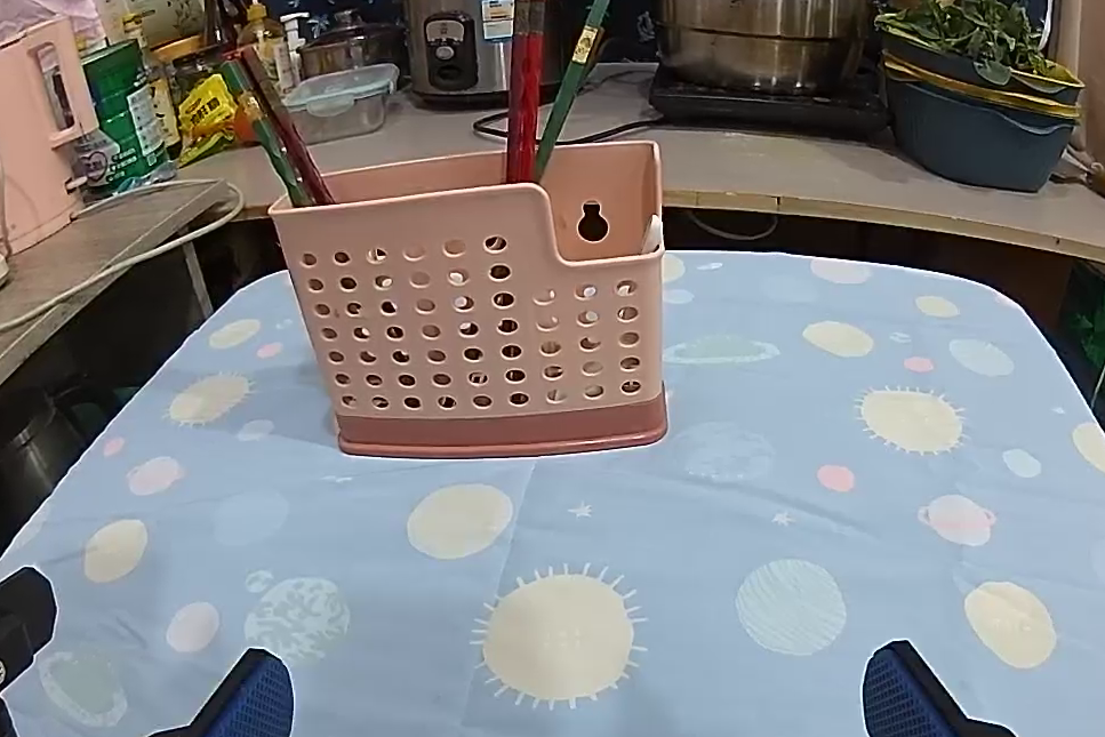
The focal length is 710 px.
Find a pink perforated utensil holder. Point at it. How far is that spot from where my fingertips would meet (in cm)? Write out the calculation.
Where the fingertips would meet: at (585, 654), depth ≈ 12.9 cm
Pink perforated utensil holder: at (475, 312), depth ≈ 32.7 cm
Forward = object depth - fingertip depth = 32.7 - 12.9 = 19.8 cm
Right of the fingertips ≈ -5.0 cm
Down from the fingertips ≈ -10.6 cm
Distance = √(forward² + right² + down²) = √(19.8² + (-5.0)² + (-10.6)²) = 23.0 cm
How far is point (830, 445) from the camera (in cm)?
36.3
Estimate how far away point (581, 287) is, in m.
0.320
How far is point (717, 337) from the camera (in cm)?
45.4
